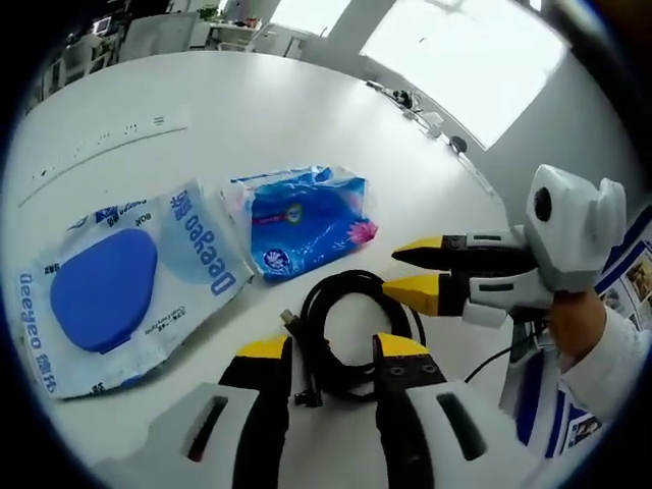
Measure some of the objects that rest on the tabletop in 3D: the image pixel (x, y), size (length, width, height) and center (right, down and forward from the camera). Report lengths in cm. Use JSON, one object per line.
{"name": "blue tissue packet", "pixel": [303, 220], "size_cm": [12.9, 11.1, 4.5], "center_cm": [-1.7, -4.0, 18.5]}

